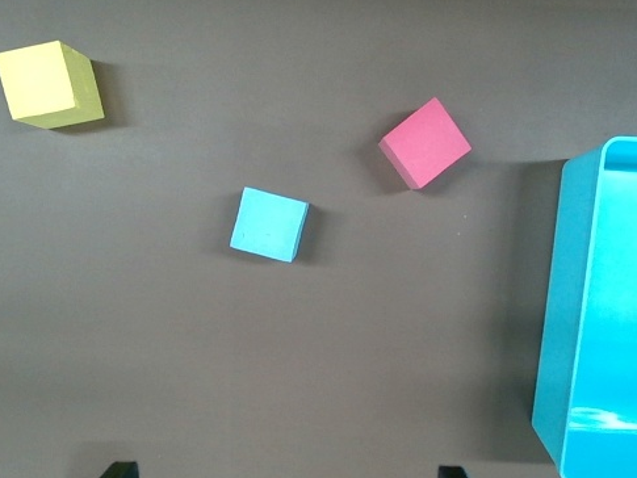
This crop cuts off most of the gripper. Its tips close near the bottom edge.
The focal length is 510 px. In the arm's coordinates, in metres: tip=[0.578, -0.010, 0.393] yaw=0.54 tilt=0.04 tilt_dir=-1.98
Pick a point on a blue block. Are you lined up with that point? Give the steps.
Blue block: pixel (268, 223)
Going straight down, the gripper lands at: (324, 296)
Error right in the picture ≈ -0.050 m
Error up in the picture ≈ 0.079 m
Picture right, in the arm's axes = (cos(yaw), sin(yaw)) = (cos(0.54), sin(0.54)) = (0.858, 0.514)
Picture up, in the arm's axes = (-sin(yaw), cos(yaw)) = (-0.514, 0.858)
Move = error right * picture right + error up * picture up = -0.050 * (0.858, 0.514) + 0.079 * (-0.514, 0.858) = (-0.084, 0.042) m
Target = tip + move = (0.578, -0.010) + (-0.084, 0.042) = (0.494, 0.032) m
Distance to move = sqrt((-0.084)^2 + 0.042^2) = 0.094 m
Lined up (within 0.02 m)? 0.094 >= 0.02, so no
